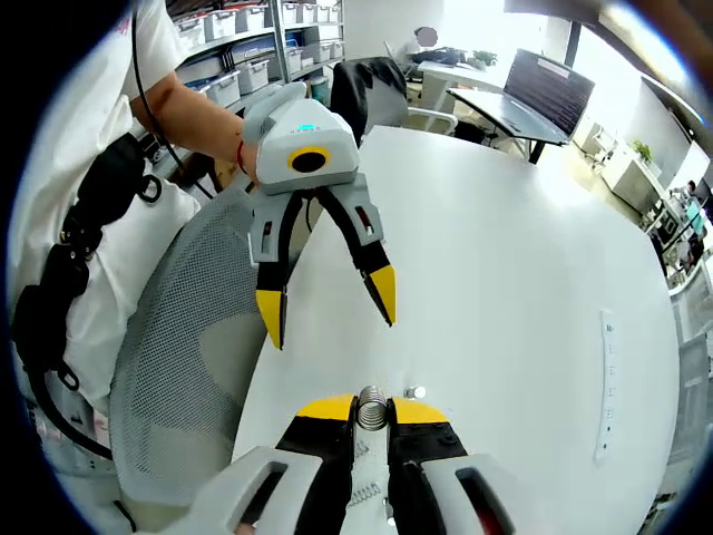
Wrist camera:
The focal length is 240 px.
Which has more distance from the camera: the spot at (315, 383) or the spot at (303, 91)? The spot at (315, 383)
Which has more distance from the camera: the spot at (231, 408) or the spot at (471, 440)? The spot at (231, 408)
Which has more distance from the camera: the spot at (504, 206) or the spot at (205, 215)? The spot at (504, 206)
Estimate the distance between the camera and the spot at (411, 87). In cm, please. ~255.9cm
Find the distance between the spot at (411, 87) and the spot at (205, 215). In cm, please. ~378.1cm
